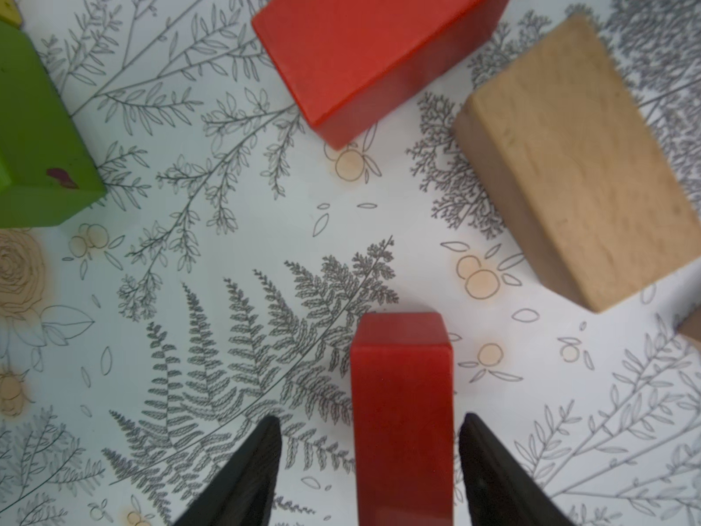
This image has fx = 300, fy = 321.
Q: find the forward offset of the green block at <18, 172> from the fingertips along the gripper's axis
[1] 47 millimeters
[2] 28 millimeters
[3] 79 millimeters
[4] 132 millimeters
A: [2] 28 millimeters
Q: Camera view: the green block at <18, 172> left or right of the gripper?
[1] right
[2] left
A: [2] left
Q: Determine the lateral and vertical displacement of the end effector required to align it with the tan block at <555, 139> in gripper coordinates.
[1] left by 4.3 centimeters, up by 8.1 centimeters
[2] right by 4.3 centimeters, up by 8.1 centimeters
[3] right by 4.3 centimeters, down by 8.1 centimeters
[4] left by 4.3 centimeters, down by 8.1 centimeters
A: [2] right by 4.3 centimeters, up by 8.1 centimeters
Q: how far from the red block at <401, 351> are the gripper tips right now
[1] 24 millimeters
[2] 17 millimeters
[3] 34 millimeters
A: [3] 34 millimeters
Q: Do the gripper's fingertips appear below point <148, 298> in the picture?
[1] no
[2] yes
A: [2] yes
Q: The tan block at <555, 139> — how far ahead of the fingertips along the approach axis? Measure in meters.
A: 0.009 meters.
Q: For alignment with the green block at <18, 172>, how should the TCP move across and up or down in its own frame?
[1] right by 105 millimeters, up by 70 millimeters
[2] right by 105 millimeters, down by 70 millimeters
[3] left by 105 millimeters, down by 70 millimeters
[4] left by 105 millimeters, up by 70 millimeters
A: [4] left by 105 millimeters, up by 70 millimeters
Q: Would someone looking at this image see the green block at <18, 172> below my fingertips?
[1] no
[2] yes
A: [1] no
